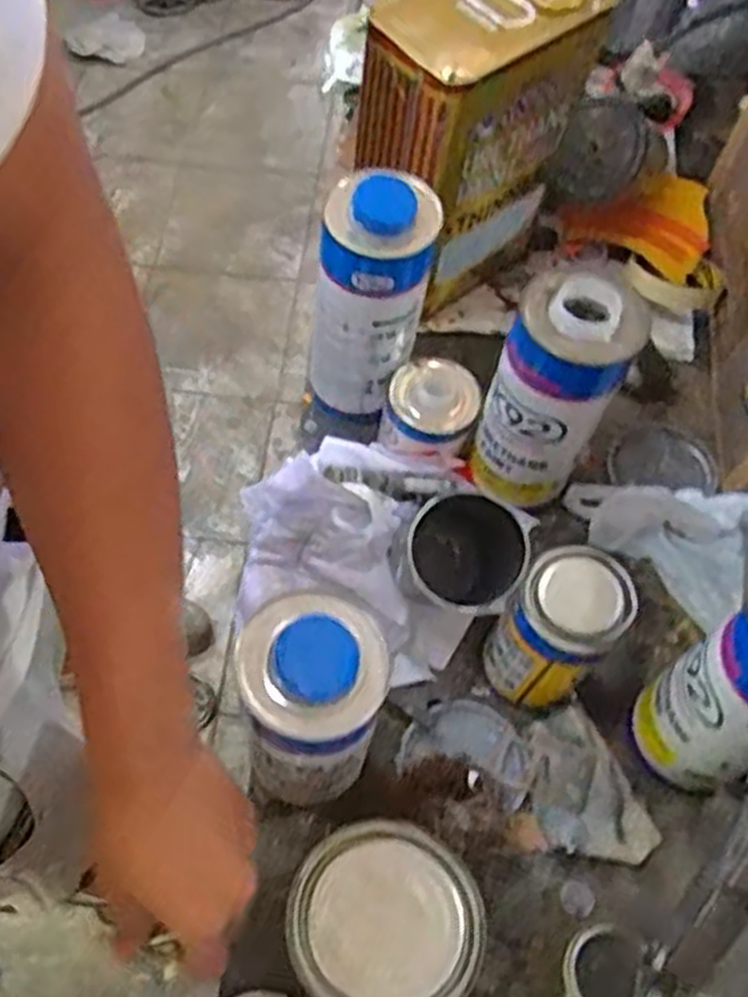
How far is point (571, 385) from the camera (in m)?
0.592
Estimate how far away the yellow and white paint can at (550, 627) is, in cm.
58.6
